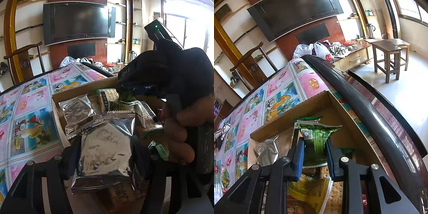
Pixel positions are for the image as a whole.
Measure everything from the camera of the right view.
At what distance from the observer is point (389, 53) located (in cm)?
80.9

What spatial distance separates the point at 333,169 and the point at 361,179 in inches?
1.00

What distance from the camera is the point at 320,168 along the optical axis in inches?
4.34

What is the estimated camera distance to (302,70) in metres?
0.339

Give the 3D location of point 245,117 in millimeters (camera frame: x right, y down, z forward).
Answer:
(-304, 38, 328)

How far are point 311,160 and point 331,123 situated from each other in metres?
0.083

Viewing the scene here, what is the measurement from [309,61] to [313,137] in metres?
0.363

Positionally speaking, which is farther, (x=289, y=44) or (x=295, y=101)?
(x=289, y=44)

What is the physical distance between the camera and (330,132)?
4.28 inches

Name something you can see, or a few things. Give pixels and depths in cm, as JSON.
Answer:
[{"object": "green packet", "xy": [317, 144], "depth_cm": 10.1}, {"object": "box", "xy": [341, 106], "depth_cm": 14.8}]

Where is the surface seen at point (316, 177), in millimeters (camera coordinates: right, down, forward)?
(-4, 86, 101)

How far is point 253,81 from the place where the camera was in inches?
46.26

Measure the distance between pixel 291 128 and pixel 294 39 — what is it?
1470 millimetres

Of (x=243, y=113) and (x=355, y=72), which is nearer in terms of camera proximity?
(x=243, y=113)

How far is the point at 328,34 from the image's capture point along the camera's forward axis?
133.8 centimetres

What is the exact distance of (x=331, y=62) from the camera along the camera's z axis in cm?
119.7

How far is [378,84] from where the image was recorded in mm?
1183

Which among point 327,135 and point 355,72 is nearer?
point 327,135
